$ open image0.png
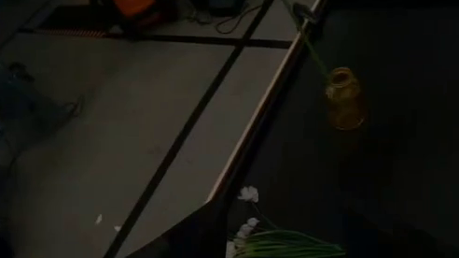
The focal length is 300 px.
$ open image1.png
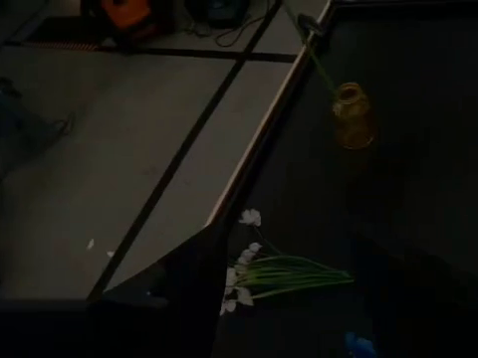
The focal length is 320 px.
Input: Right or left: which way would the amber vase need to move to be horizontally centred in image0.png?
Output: Left
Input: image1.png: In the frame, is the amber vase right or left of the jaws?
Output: Right
